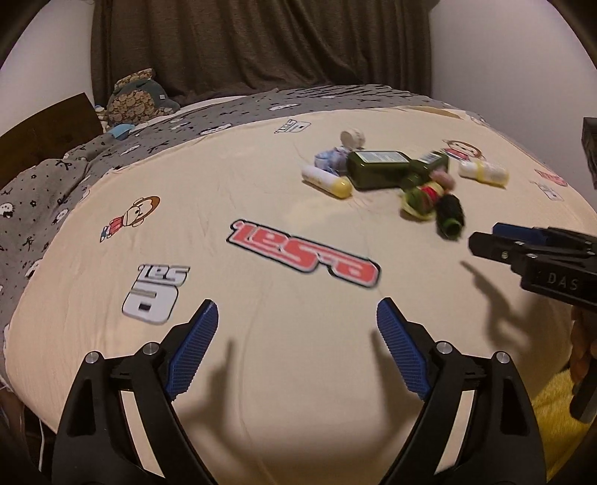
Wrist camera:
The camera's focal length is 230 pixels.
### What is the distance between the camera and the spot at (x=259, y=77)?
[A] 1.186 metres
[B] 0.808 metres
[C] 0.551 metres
A

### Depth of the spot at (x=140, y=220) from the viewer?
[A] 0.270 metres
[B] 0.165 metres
A

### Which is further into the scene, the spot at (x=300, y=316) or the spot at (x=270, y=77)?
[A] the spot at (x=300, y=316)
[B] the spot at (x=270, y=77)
B

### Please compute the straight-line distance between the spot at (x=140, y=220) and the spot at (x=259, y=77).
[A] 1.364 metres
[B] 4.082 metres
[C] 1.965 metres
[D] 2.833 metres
A

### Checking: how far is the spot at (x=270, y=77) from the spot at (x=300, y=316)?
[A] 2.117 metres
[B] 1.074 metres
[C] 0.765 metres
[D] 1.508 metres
D

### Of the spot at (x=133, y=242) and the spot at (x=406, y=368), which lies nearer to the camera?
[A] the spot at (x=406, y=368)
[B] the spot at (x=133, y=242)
A

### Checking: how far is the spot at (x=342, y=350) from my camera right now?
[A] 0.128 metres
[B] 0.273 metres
A

